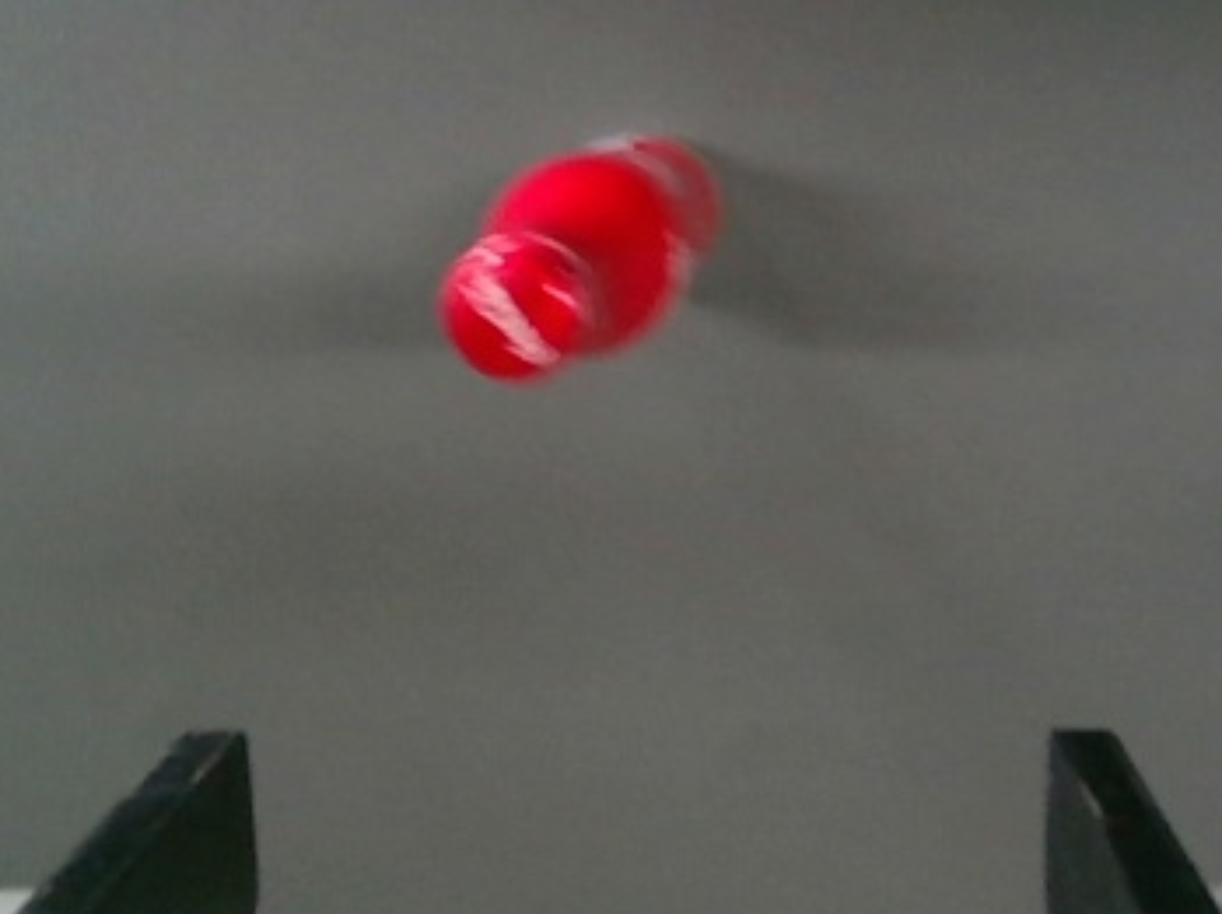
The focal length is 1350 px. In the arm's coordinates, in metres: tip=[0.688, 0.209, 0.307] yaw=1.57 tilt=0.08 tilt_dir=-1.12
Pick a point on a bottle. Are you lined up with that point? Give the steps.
Bottle: at (575, 271)
Spot straight below the gripper: (756, 309)
Offset right in the picture ≈ -0.032 m
Offset up in the picture ≈ 0.034 m
Picture right, in the arm's axes = (cos(yaw), sin(yaw)) = (cos(1.57), sin(1.57)) = (0.001, 1.000)
Picture up, in the arm's axes = (-sin(yaw), cos(yaw)) = (-1.000, 0.001)
Move = offset right * picture right + offset up * picture up = -0.032 * (0.001, 1.000) + 0.034 * (-1.000, 0.001) = (-0.034, -0.032) m
Target = tip + move = (0.688, 0.209) + (-0.034, -0.032) = (0.654, 0.177) m
Distance to move = sqrt((-0.034)^2 + (-0.032)^2) = 0.047 m
Lined up (within 0.02 m)? 0.047 >= 0.02, so no
